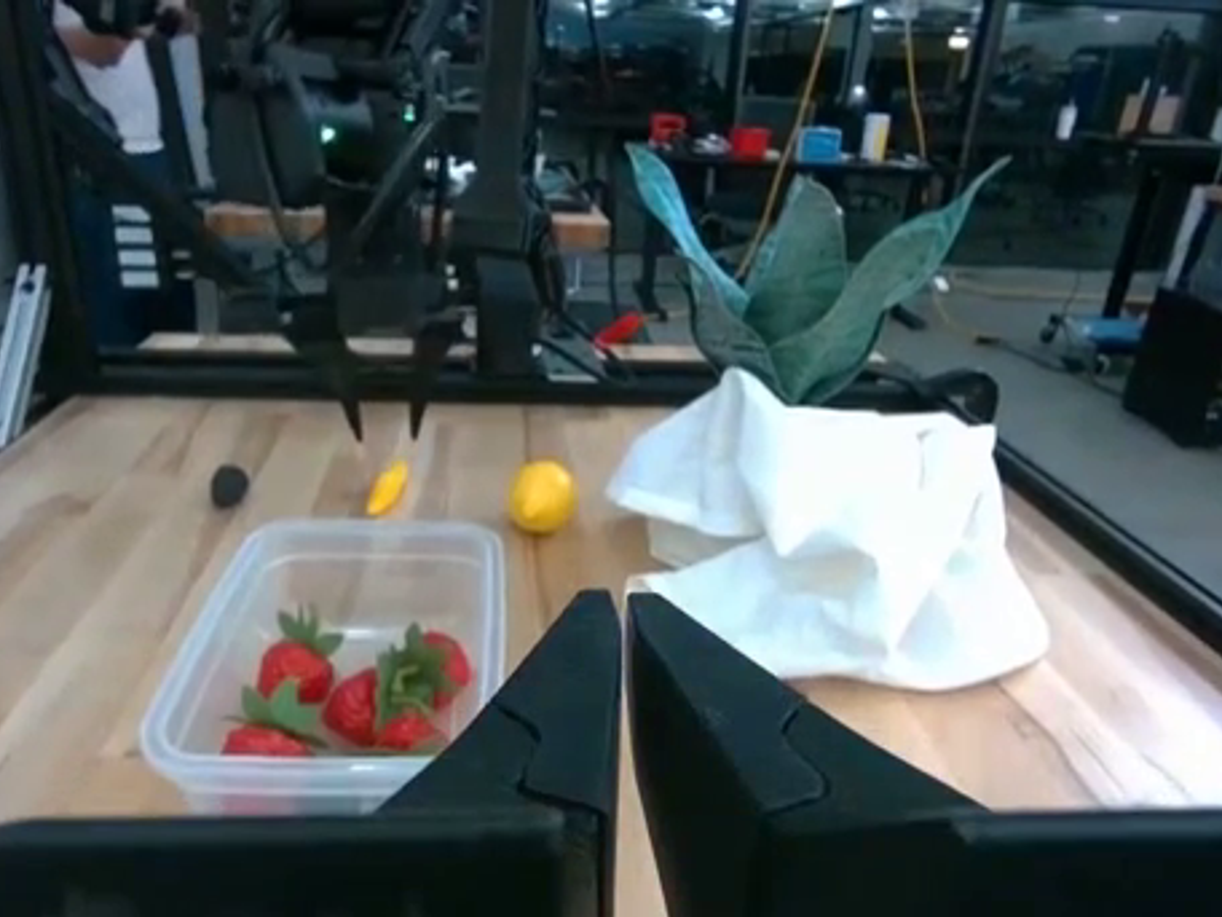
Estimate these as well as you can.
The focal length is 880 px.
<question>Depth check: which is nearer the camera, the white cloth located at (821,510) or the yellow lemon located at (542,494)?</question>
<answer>white cloth</answer>
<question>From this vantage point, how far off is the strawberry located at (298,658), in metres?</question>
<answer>0.355</answer>
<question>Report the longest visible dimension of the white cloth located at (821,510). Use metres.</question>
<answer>0.212</answer>
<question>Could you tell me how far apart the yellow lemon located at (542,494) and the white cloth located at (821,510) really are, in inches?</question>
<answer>6.6</answer>
